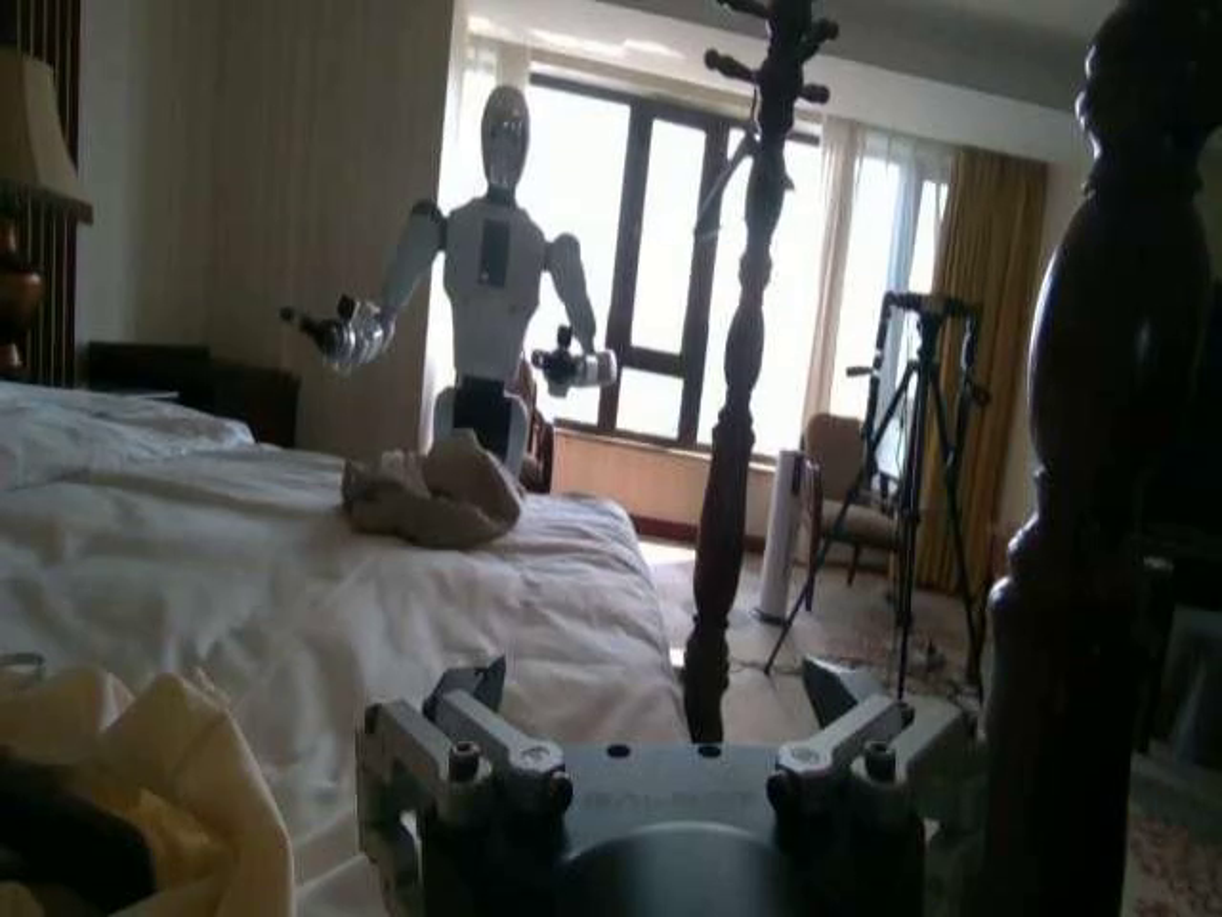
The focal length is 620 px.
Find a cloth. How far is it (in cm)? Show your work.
Position in the image: (401, 501)
Edges: (352, 522), (509, 475)
Apparent span = √((509 − 352)² + (522 − 475)²) = 164 px
Real span ≈ 30.1 cm
Distance from the camera = focal length × real span ÷ apparent span = 620 × 30.1 ÷ 164 = 113.8 cm
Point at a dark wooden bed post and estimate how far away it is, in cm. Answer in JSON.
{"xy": [1127, 291], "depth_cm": 33.1}
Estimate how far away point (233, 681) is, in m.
0.58
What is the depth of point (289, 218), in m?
3.25
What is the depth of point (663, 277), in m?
4.62
